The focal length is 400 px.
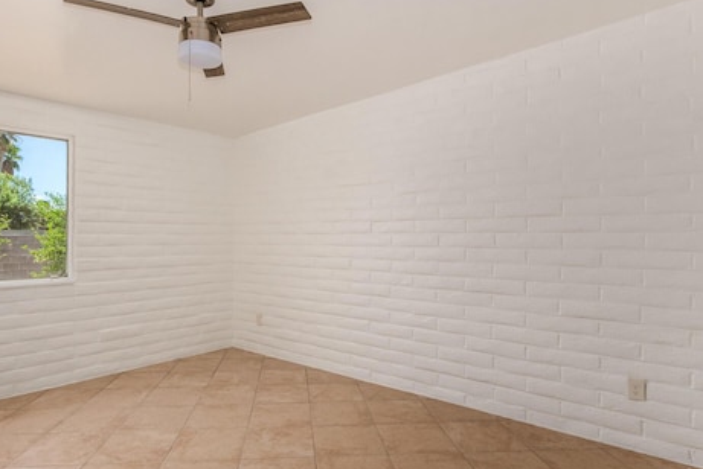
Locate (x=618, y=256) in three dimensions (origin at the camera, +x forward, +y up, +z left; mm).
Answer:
(2376, -127, -1478)

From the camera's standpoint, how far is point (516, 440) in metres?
2.41

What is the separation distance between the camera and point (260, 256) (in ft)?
13.6

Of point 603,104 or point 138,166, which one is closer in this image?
point 603,104

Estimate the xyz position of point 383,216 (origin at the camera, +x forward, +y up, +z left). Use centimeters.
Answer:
(329, 14, -24)

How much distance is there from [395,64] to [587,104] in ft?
3.88

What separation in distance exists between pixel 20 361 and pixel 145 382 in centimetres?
94

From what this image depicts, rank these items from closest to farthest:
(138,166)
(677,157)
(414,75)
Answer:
1. (677,157)
2. (414,75)
3. (138,166)

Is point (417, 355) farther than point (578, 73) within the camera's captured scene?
Yes

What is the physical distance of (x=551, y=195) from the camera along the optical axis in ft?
8.47

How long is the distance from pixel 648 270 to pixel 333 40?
217 cm

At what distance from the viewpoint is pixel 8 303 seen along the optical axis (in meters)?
2.83

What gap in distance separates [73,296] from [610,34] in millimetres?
4238

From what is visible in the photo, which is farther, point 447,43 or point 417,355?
point 417,355

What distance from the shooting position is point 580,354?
2.45m

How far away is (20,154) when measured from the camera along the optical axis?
9.88ft

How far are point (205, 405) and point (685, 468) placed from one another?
2.82m

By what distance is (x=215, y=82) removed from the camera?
9.53ft

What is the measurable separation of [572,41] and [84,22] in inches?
109

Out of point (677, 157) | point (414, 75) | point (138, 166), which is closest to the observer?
point (677, 157)

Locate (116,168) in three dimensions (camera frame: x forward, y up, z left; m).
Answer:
(3.50, 0.61, 2.18)

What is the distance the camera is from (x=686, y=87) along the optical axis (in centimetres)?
223

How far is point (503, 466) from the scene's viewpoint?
7.02 ft
